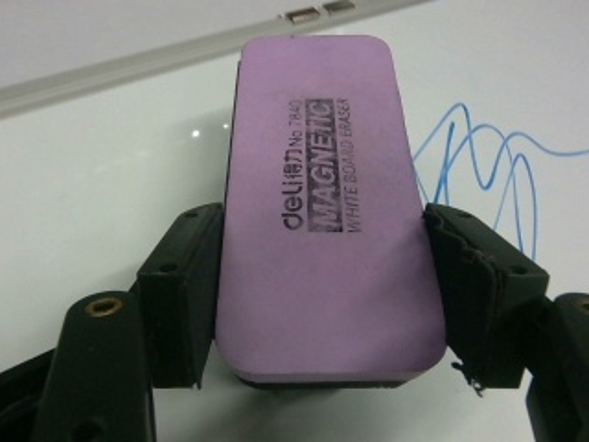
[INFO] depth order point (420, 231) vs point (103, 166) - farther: point (103, 166)
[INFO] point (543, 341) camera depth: 67 millimetres
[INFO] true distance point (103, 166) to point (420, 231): 124 millimetres
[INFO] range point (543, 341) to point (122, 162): 148 millimetres
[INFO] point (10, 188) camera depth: 144 millimetres
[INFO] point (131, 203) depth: 148 millimetres
